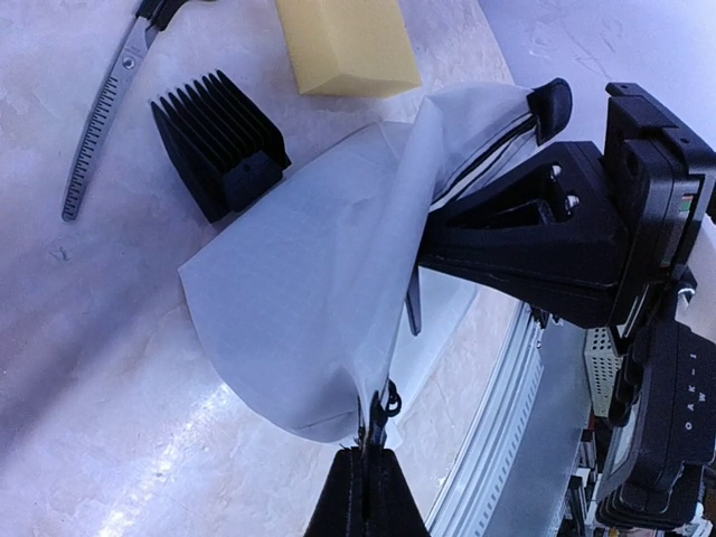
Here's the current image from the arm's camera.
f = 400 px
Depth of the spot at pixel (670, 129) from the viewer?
4 inches
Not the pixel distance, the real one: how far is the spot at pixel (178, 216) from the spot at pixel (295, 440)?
5 inches
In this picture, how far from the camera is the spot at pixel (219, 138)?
6 inches
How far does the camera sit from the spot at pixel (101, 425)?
5 inches
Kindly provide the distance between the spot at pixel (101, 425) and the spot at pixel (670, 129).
9 inches
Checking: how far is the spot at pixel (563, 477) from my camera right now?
23 inches
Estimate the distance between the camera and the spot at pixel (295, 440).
7 inches
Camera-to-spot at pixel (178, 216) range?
6 inches
